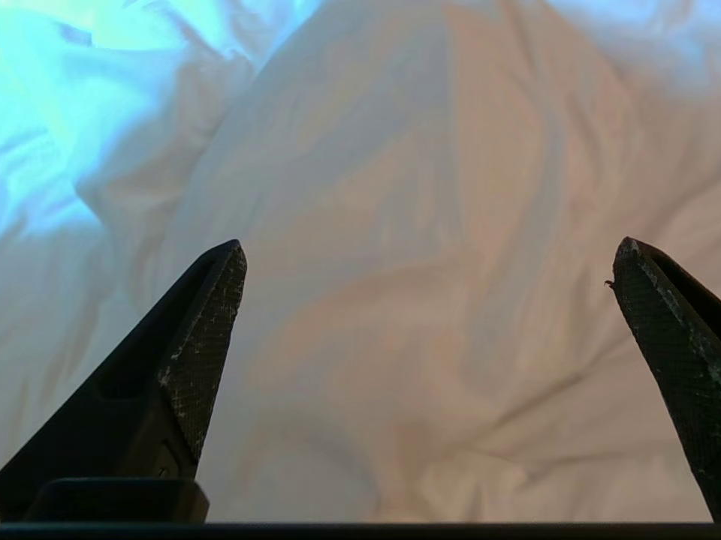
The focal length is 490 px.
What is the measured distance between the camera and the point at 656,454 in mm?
278

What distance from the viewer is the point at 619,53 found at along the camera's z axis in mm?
384

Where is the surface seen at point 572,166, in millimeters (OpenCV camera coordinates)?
(157, -76, 348)

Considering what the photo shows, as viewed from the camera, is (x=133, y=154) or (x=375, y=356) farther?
(x=133, y=154)

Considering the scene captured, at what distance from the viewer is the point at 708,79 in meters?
0.382

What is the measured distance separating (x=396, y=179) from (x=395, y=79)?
0.096 meters

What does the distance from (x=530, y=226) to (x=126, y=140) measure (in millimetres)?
375

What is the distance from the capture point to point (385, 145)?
36.8 cm

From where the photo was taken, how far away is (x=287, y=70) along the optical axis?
0.403 m

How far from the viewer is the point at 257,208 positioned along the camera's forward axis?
1.203ft

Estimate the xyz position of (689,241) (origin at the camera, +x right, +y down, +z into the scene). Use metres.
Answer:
(0.232, -0.020, 0.324)

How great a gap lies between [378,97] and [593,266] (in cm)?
21.0

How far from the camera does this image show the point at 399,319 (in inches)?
12.55

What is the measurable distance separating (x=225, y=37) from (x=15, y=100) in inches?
11.32

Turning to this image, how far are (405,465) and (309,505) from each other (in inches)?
4.07

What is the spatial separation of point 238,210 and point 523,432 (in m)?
0.255

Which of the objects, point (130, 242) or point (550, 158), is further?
point (130, 242)

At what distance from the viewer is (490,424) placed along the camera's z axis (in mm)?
291

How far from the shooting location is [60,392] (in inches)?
15.78

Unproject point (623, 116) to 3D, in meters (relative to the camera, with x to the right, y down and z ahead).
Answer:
(0.205, -0.120, 0.362)
